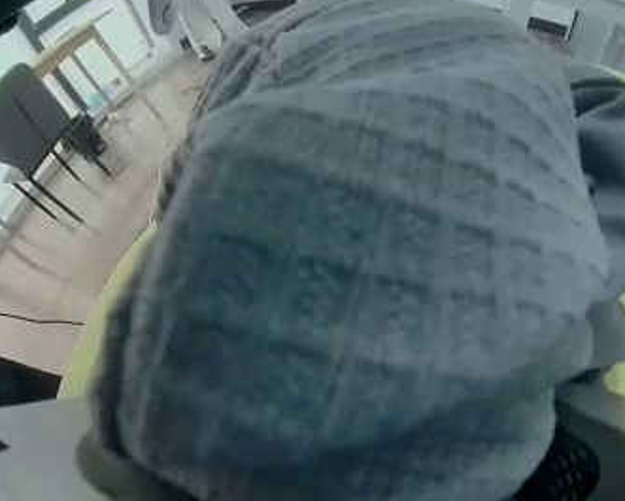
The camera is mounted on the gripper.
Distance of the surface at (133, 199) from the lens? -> Around 142 cm.
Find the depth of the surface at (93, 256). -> Around 130 cm.
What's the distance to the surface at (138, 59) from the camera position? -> Around 226 cm.
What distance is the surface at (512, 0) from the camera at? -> Around 39 cm.
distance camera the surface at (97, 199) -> Around 152 cm.
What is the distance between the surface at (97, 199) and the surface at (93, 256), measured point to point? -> Around 43 cm.
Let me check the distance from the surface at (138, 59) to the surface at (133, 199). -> Around 191 cm.
